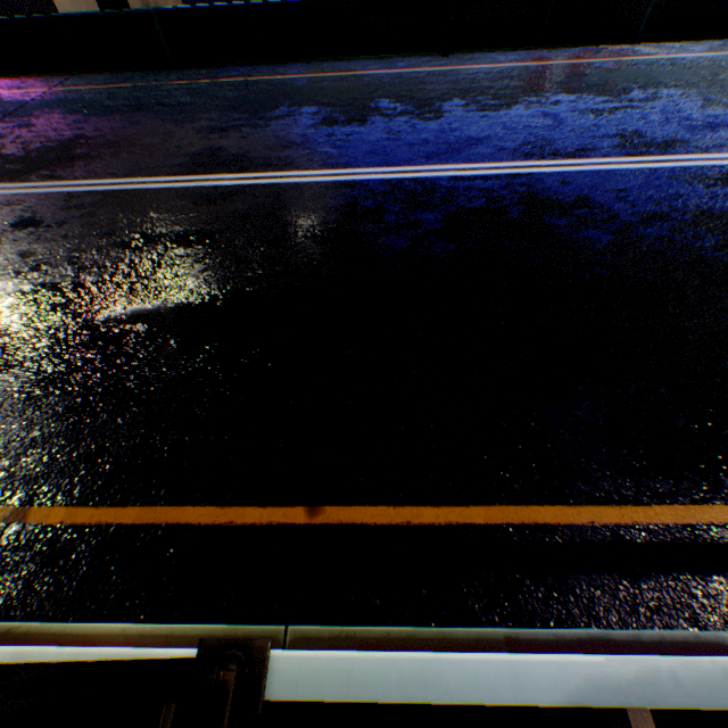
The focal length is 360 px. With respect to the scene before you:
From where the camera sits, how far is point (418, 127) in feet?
25.1

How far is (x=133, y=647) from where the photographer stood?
4.40 ft

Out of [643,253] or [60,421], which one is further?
[643,253]

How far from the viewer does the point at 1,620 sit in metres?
2.57

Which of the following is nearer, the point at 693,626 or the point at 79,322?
the point at 693,626

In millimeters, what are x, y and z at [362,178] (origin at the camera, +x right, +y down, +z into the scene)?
(-30, -3271, 6402)

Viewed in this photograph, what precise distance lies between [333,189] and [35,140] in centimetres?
749

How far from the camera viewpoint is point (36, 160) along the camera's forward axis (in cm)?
752

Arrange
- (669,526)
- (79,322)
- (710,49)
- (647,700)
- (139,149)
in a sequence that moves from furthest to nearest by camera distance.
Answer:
(710,49), (139,149), (79,322), (669,526), (647,700)

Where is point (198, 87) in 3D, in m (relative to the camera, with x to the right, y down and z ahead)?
(-4.63, -7.74, 10.17)

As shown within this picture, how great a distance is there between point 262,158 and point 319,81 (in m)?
4.81

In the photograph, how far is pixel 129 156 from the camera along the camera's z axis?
745 cm

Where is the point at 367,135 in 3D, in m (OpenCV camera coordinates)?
(0.08, -4.72, 7.53)

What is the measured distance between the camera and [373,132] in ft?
25.0

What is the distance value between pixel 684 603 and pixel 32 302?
7.25 meters

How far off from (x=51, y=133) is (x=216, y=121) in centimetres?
384

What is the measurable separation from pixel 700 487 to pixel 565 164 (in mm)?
5721

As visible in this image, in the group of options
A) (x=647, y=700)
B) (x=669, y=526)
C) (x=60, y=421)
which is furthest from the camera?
(x=60, y=421)

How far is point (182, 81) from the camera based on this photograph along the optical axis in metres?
10.6

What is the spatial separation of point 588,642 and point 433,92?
424 inches

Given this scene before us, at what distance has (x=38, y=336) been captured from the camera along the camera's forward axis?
4.32 metres

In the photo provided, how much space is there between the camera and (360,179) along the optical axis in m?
6.38

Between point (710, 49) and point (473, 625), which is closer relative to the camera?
point (473, 625)
